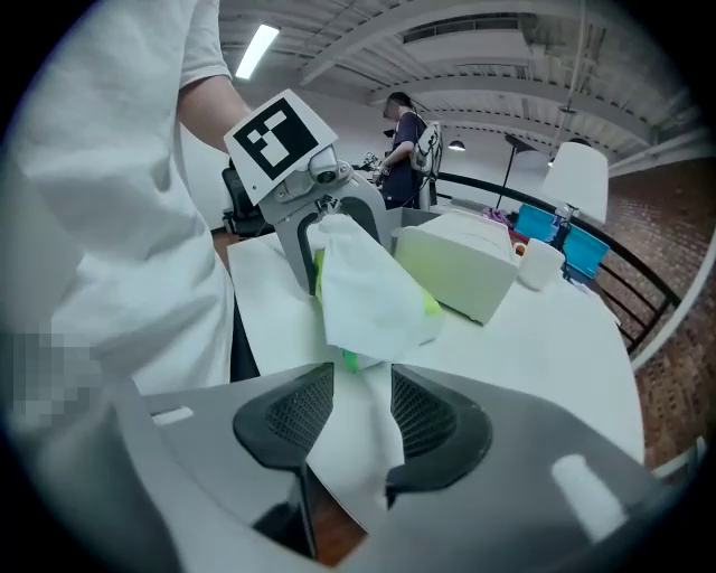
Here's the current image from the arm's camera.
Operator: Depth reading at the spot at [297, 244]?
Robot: Approx. 6.8 inches.
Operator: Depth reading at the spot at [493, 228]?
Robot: Approx. 10.8 inches.
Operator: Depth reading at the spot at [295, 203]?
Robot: Approx. 6.0 inches.
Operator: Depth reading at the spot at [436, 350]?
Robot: Approx. 6.2 inches.
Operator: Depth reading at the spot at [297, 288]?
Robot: Approx. 9.1 inches.
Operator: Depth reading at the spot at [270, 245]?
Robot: Approx. 13.5 inches.
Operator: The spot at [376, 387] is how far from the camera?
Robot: Approx. 5.0 inches.
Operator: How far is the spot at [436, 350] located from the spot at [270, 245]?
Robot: Approx. 14.4 inches.
